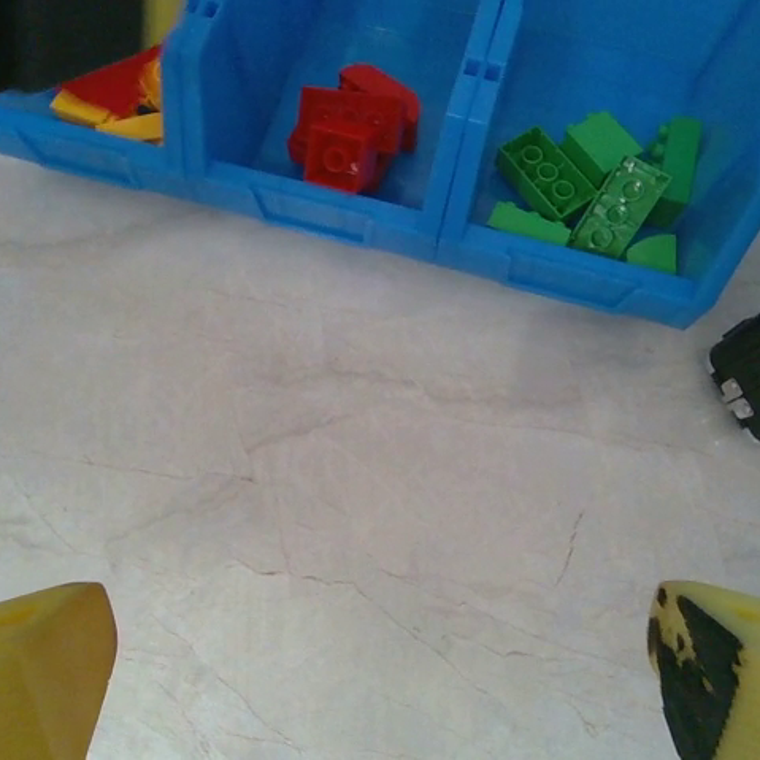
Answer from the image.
Straight-line range from the fingertips to the smooth red studded plastic brick @ column 341, row 156: 0.332 m.
Straight-line range from the fingertips to the red lego @ column 367, row 78: 0.391 m.
